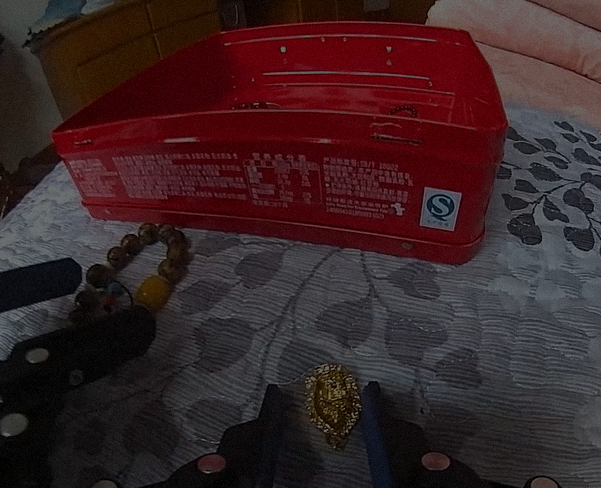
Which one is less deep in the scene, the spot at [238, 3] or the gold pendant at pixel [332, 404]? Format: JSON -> {"estimate": "gold pendant at pixel [332, 404]"}
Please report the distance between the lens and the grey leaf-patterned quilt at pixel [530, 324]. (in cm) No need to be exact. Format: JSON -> {"estimate_cm": 13}
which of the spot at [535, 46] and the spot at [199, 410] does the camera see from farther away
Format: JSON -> {"estimate": "spot at [535, 46]"}
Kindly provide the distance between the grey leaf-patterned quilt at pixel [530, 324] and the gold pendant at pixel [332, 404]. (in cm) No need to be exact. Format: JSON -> {"estimate_cm": 9}
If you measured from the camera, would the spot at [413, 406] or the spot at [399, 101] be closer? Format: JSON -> {"estimate": "spot at [413, 406]"}
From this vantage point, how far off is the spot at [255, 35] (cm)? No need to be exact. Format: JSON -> {"estimate_cm": 32}
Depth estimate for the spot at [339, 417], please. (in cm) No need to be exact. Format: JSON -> {"estimate_cm": 11}
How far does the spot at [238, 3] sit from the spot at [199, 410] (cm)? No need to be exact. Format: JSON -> {"estimate_cm": 203}
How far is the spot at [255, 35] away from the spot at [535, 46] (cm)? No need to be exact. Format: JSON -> {"estimate_cm": 65}
